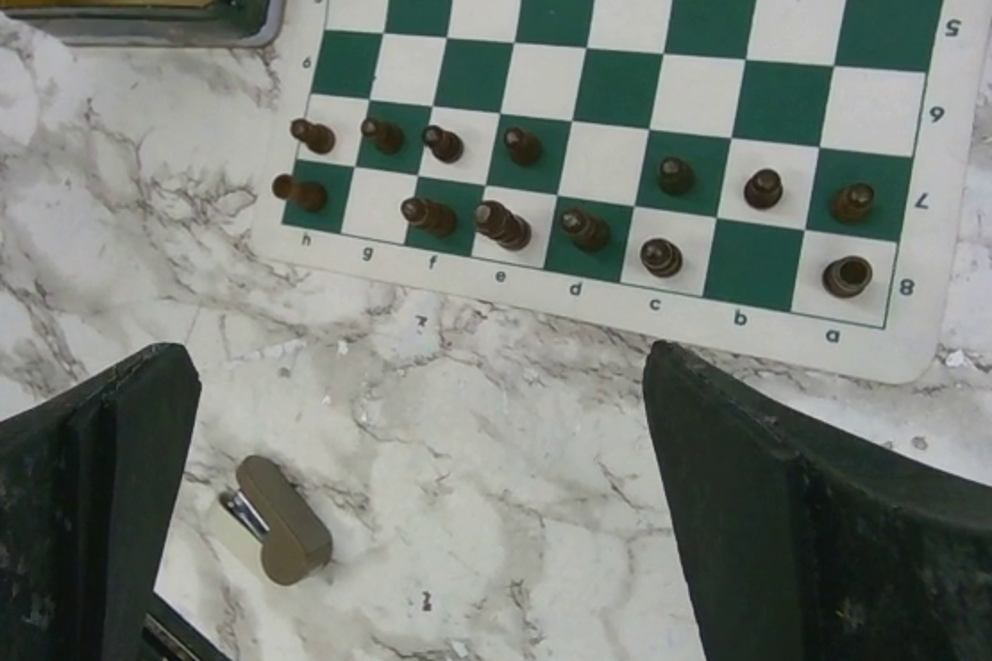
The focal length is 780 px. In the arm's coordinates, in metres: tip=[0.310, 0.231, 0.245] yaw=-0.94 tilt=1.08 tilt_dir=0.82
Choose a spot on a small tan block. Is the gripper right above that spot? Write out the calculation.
Small tan block: pixel (276, 520)
Where the gripper would land: (599, 380)
Error right in the image ≈ -0.158 m
Error up in the image ≈ -0.067 m
Image right, in the arm's axes = (cos(yaw), sin(yaw)) = (cos(-0.94), sin(-0.94)) = (0.590, -0.808)
Image up, in the arm's axes = (-sin(yaw), cos(yaw)) = (0.808, 0.590)
Move = error right × image right + error up × image up = -0.158 × (0.590, -0.808) + (-0.067) × (0.808, 0.590) = (-0.147, 0.088) m
Target = tip + move = (0.310, 0.231) + (-0.147, 0.088) = (0.163, 0.319) m
Distance to move = √((-0.147)² + 0.088²) = 0.171 m
Lined up (within 0.02 m)? 0.171 ≥ 0.02, so no
